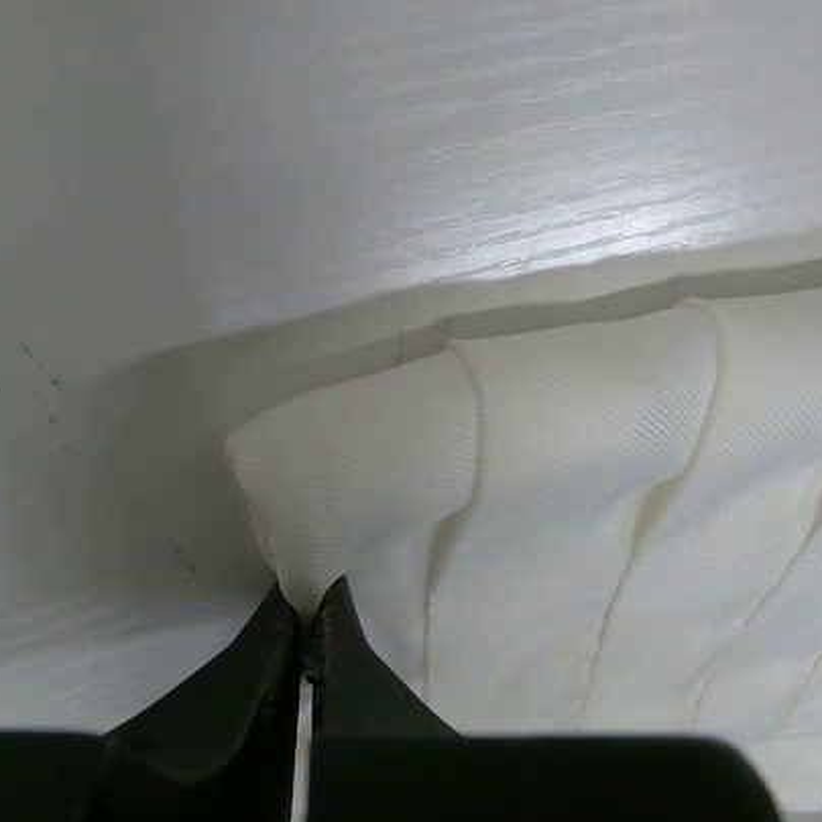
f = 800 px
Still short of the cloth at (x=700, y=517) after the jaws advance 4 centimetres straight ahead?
No.
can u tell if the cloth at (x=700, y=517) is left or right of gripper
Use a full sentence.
In the photo, the cloth at (x=700, y=517) is found to the right of the gripper.
